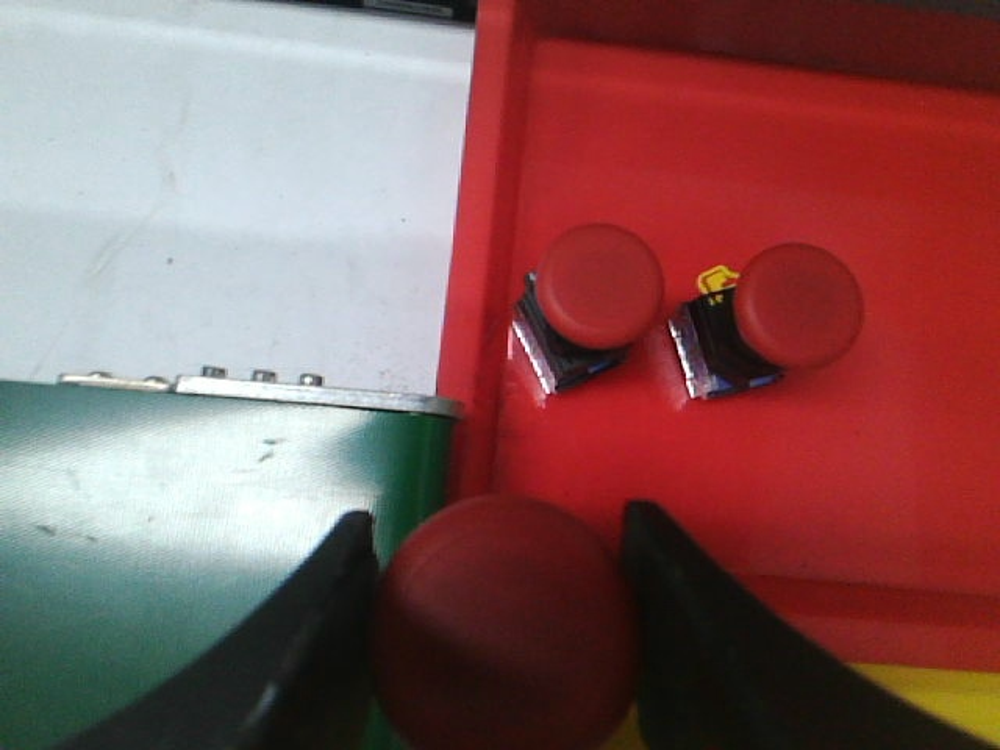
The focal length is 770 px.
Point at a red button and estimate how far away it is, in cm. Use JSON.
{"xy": [599, 285], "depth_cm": 22.4}
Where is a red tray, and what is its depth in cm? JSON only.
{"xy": [838, 485], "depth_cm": 28.9}
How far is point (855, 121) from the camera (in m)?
0.33
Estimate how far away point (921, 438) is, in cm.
29.6
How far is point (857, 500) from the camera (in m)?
0.29
